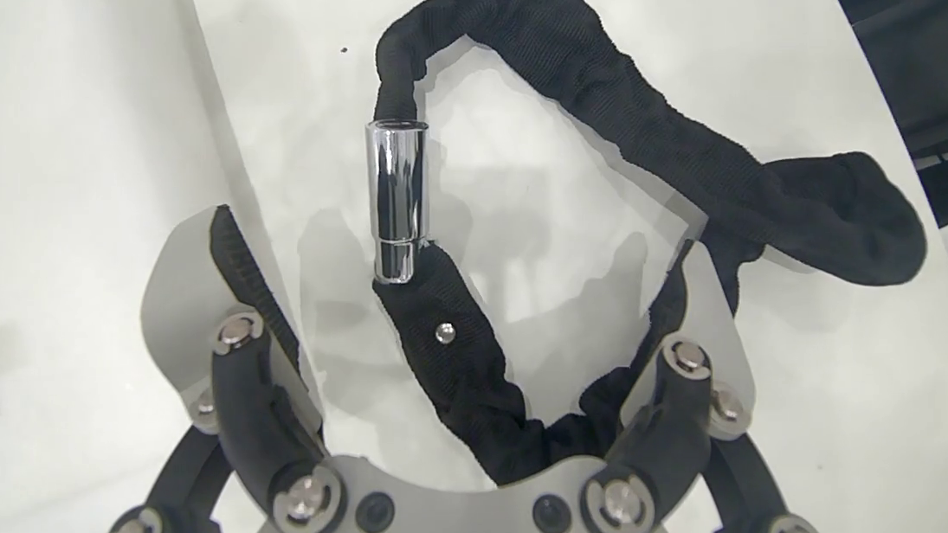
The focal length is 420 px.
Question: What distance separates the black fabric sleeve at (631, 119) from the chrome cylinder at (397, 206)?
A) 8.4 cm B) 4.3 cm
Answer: A) 8.4 cm

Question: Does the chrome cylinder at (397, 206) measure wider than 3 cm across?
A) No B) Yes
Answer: A) No

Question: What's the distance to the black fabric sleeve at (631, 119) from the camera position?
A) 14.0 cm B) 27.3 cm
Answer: A) 14.0 cm

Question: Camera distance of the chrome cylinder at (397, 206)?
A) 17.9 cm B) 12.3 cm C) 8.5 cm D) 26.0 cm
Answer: B) 12.3 cm

